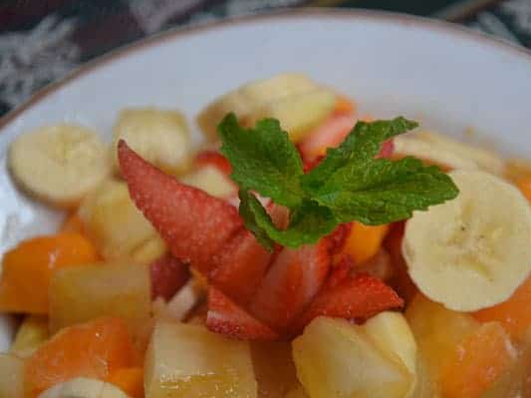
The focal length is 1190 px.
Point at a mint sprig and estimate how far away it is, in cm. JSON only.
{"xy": [328, 182], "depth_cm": 24.4}
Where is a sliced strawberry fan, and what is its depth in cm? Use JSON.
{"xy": [246, 264], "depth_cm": 25.5}
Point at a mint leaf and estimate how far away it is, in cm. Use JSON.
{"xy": [384, 191], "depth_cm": 24.2}
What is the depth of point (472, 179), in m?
0.28
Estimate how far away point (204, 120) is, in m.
0.31
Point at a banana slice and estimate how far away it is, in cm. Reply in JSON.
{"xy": [472, 243], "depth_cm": 26.8}
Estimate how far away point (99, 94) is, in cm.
30.7
